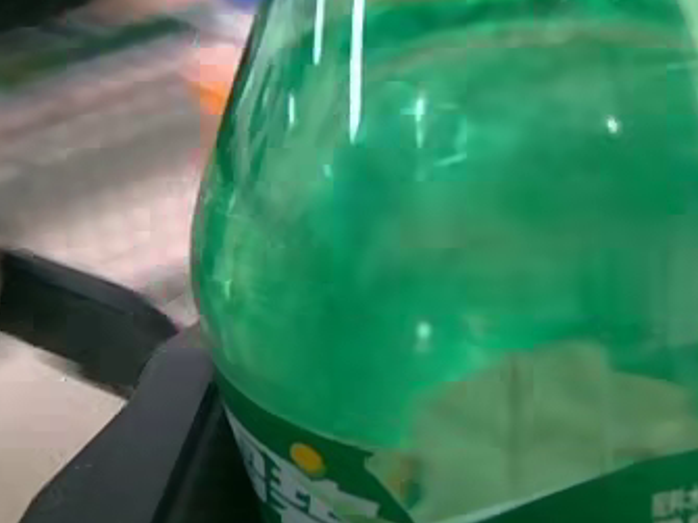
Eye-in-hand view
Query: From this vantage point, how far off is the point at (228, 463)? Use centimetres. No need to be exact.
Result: 7 cm, roughly.
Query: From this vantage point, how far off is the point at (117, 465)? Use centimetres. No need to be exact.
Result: 7 cm, roughly.
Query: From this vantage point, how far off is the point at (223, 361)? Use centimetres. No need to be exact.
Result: 6 cm, roughly.
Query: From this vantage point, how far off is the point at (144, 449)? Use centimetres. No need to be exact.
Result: 7 cm, roughly.
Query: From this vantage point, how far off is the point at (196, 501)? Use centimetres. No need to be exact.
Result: 6 cm, roughly.
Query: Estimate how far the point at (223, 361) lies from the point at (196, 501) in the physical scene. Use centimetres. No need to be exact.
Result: I'd say 1 cm.
